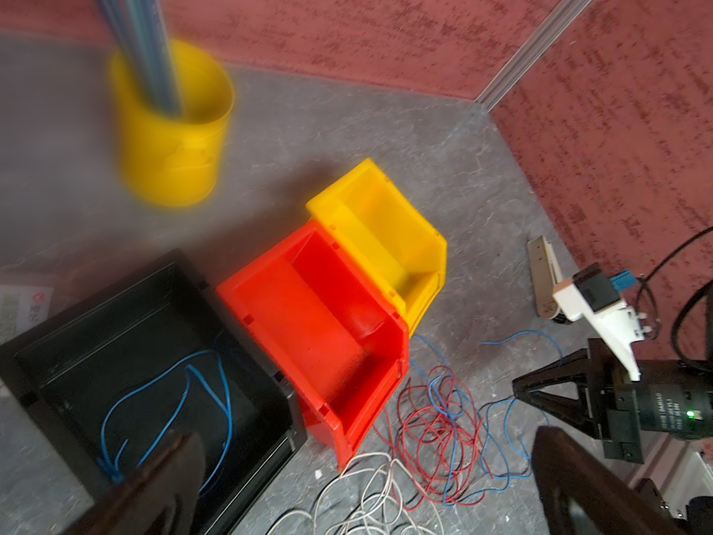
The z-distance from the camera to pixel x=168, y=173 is 325 mm.
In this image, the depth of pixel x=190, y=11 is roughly 436 mm.
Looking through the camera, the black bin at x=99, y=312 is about 244 mm away.
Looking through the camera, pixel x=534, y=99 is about 767 mm away.
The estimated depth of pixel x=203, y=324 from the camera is 304 mm.
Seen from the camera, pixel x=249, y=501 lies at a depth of 275 mm.
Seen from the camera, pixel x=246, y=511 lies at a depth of 271 mm.
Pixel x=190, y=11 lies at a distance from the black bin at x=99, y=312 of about 387 mm.
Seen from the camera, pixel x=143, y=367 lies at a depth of 301 mm.
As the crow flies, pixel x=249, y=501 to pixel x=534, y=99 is 869 mm.
